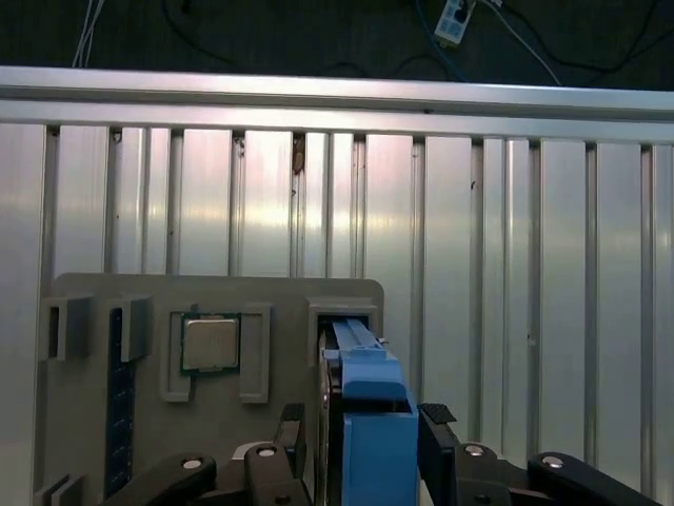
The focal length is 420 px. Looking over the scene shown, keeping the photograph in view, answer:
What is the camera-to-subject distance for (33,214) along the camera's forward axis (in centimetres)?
26.7

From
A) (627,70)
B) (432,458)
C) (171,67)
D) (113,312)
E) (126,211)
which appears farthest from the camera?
(627,70)

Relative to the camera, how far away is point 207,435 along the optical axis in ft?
0.846

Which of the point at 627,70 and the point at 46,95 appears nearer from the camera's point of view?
the point at 46,95

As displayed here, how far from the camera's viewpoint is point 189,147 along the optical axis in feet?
0.894

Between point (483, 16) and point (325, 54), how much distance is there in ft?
1.505

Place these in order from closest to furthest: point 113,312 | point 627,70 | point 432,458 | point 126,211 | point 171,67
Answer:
point 432,458 → point 113,312 → point 126,211 → point 171,67 → point 627,70

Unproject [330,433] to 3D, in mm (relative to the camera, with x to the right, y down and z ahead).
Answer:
(-1, 50, 118)

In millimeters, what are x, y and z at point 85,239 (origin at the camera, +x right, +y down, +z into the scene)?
(-161, -13, 268)

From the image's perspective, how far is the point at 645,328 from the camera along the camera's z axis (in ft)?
0.925

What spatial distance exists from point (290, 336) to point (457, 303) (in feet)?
0.369

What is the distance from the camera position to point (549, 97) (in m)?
0.282

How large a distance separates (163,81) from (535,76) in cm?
118.7

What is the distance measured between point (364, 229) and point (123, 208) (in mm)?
158

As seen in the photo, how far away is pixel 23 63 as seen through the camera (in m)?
1.102

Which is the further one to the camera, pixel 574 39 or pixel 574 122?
pixel 574 39

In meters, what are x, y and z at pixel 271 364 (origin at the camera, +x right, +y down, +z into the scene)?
(-0.040, 0.065, 0.260)

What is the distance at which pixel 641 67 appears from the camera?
1183 millimetres

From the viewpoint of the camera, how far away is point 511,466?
0.352 ft

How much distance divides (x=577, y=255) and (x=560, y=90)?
0.114 m

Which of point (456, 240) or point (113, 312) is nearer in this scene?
point (113, 312)

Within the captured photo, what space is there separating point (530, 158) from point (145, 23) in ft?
3.898

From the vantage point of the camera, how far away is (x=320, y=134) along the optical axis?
27.6 cm
